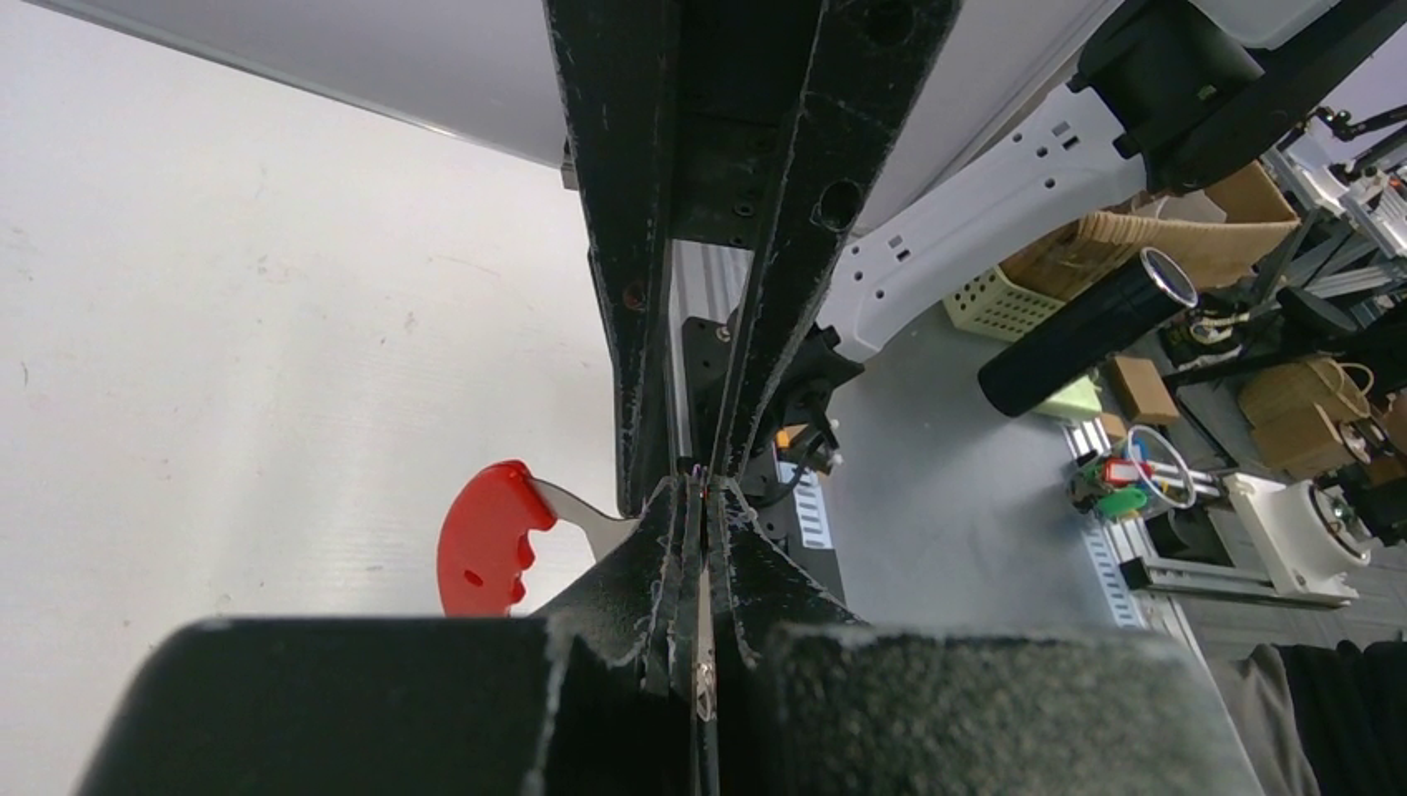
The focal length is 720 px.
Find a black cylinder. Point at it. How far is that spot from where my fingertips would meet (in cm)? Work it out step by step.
Where the fingertips would meet: at (705, 493), depth ≈ 14.9 cm
Black cylinder: at (1145, 291), depth ≈ 65.9 cm
Ahead = object depth − fingertip depth = 65.9 − 14.9 = 51.0 cm
Right of the fingertips ≈ 40.0 cm
Down from the fingertips ≈ -12.3 cm
Distance = √(ahead² + right² + down²) = √(51.0² + 40.0² + (-12.3)²) = 66.0 cm
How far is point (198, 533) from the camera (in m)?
0.366
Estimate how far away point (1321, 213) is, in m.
2.766
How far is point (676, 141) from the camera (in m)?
0.136
